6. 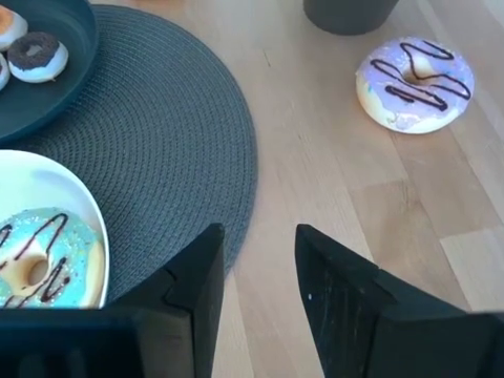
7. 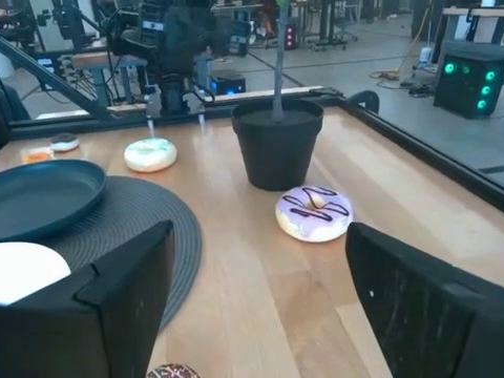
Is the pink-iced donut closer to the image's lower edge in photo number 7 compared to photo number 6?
Yes
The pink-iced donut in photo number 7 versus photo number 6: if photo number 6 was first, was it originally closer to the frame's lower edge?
No
